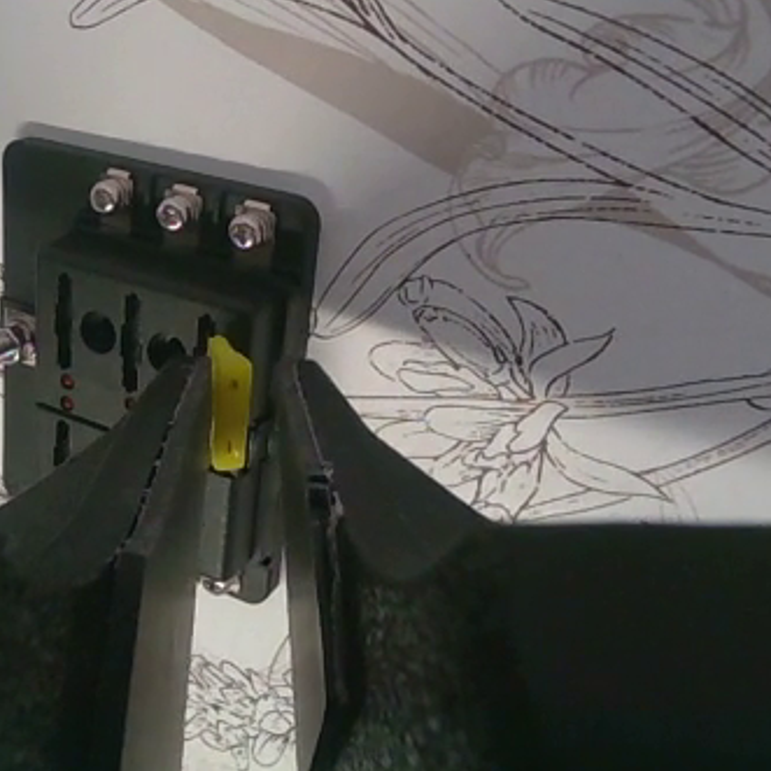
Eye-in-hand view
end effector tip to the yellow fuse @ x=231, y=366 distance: 0.5cm
